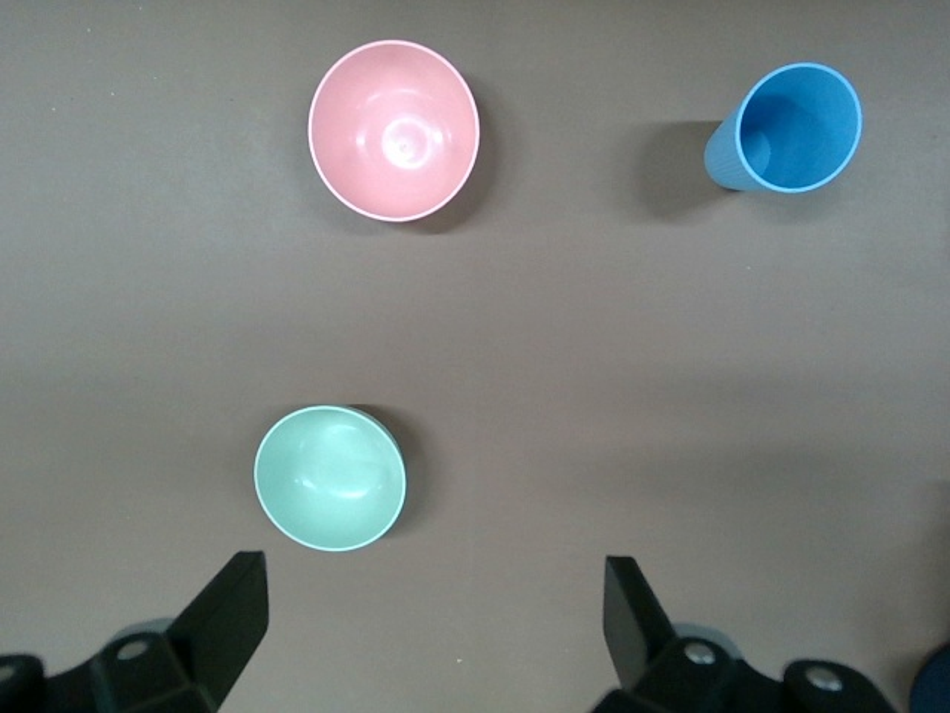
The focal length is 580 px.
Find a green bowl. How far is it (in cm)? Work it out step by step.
Location: (328, 464)
Edge pixels: (256, 478), (405, 478)
Apparent span = 405 - 256 = 149 px
Real span ≈ 13.4 cm
Distance from the camera = focal length × real span / apparent span = 580 × 13.4 / 149 = 52.2 cm
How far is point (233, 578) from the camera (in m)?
0.132
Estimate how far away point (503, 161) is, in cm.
50.1
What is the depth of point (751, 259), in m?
0.504
